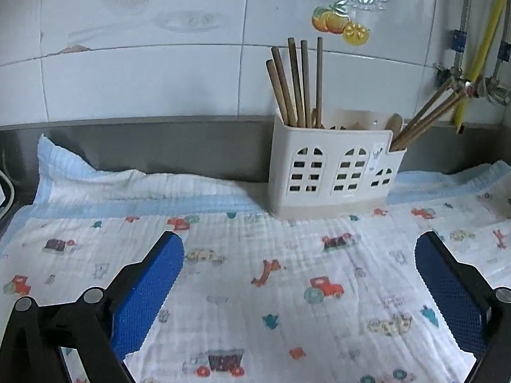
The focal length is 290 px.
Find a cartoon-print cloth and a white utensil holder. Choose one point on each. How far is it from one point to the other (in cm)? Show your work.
Cartoon-print cloth: pixel (292, 338), depth ~ 23.3 cm
White utensil holder: pixel (323, 172), depth ~ 37.3 cm
Offset in the image plane ~ 15.6 cm
Depth offset = 37.3 - 23.3 = 14.0 cm
Distance = sqrt(offset in the image plane**2 + depth offset**2) = sqrt(15.6**2 + 14.0**2) = 21.0 cm
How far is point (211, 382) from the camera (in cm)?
17.8
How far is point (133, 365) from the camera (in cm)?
17.0
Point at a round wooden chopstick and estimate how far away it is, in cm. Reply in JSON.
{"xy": [290, 119], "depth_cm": 32.5}
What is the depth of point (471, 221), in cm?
42.9
